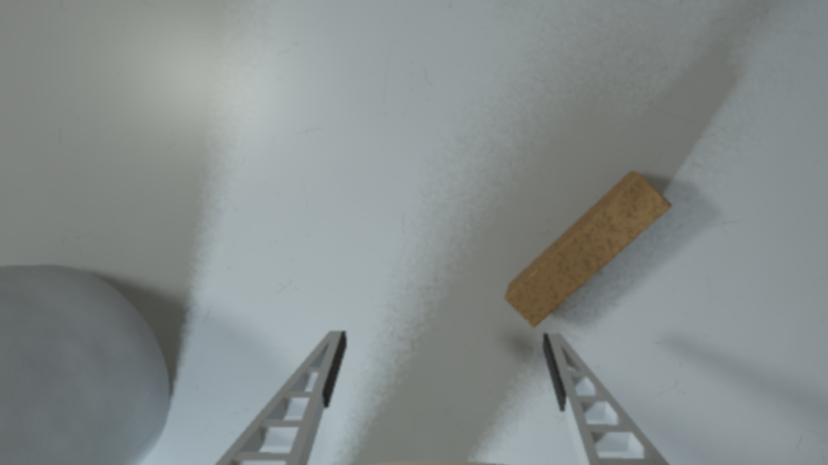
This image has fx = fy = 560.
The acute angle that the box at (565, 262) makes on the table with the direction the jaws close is 46 deg.
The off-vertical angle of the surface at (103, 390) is 8 deg.
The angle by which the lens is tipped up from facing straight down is 16 deg.
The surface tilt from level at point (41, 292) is 81 deg.
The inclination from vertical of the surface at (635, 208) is 90 deg.
